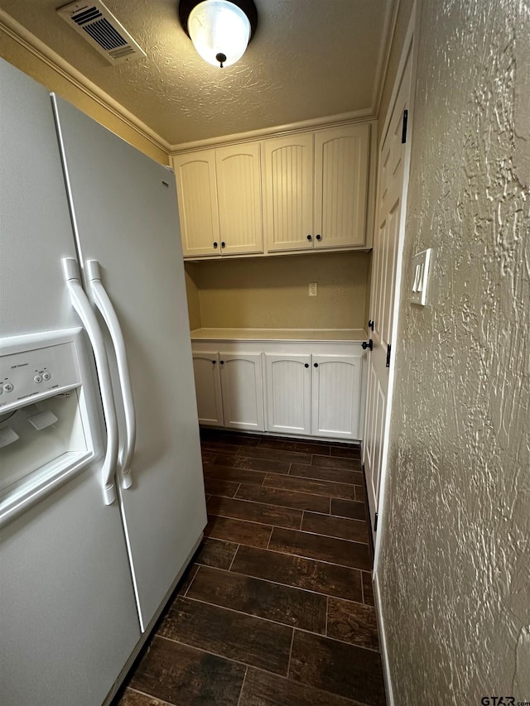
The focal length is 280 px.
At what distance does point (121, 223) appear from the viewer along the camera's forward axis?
913mm

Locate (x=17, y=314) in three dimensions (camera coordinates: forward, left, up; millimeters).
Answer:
(639, 562, 89)

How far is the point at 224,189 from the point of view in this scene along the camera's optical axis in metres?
2.33

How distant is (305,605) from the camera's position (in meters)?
1.22

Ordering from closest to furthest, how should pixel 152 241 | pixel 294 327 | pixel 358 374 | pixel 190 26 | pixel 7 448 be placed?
pixel 7 448 < pixel 152 241 < pixel 190 26 < pixel 358 374 < pixel 294 327

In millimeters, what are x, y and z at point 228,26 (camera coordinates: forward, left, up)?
(1213, 156, 1412)

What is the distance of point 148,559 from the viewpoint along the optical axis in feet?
3.48

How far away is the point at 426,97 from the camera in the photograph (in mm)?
732

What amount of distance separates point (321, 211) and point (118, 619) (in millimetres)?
2506

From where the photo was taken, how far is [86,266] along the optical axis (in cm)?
80

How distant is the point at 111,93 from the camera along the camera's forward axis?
173 cm

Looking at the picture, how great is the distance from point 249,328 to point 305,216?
1.18 m

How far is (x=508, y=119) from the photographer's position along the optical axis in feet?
1.18

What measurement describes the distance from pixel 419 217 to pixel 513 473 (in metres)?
0.71

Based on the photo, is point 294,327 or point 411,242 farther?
point 294,327

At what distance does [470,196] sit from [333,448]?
2215mm

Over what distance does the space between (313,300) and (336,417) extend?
1105 mm

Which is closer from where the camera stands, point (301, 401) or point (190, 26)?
point (190, 26)

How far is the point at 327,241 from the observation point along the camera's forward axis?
220 centimetres

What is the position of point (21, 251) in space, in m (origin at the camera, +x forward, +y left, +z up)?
(0.64, 0.56, 0.23)

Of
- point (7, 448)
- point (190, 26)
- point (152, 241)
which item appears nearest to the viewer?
point (7, 448)

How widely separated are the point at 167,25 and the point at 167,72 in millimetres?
283

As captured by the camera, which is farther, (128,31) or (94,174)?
(128,31)
